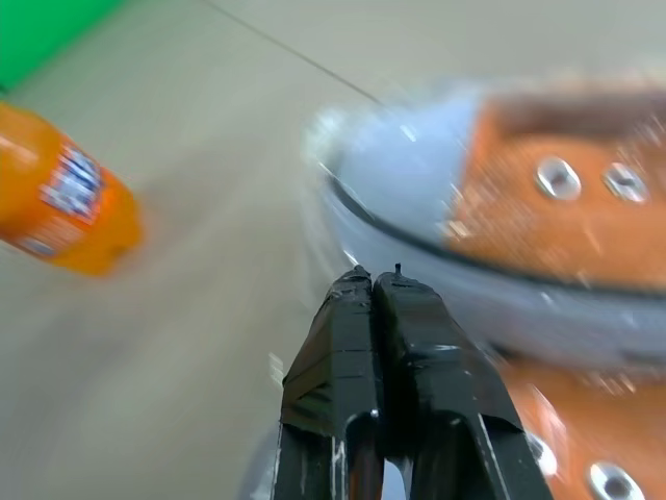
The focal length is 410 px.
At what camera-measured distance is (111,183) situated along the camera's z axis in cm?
22.2

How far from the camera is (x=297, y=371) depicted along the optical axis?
0.067 meters

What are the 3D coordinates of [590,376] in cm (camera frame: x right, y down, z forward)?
(6.4, 3.1, 9.9)

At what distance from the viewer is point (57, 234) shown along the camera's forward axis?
198 millimetres

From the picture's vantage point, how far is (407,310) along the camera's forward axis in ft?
0.234

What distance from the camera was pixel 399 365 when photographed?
0.063 meters

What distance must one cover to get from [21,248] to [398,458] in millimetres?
213

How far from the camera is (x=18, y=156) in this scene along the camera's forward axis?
0.176 m

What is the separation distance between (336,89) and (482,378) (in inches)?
8.69

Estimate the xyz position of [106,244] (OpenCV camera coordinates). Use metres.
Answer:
(-0.119, -0.003, 0.220)

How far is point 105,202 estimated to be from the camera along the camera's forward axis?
214 millimetres

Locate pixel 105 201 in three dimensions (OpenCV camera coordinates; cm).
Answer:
(-11.7, -2.6, 21.4)

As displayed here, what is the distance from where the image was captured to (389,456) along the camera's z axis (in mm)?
62

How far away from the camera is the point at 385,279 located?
0.085m
